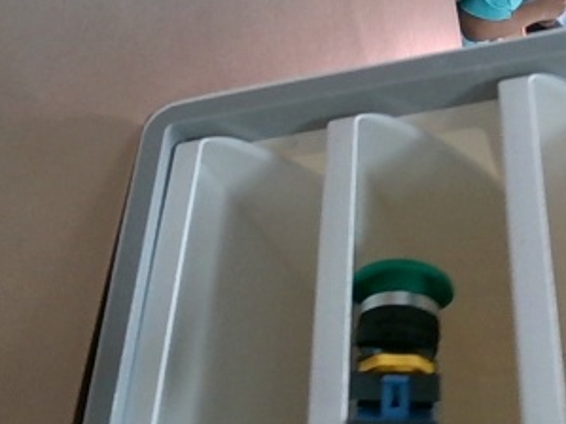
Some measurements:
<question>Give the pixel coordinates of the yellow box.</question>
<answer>I don't see any yellow box in this image.</answer>
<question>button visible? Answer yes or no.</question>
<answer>yes</answer>
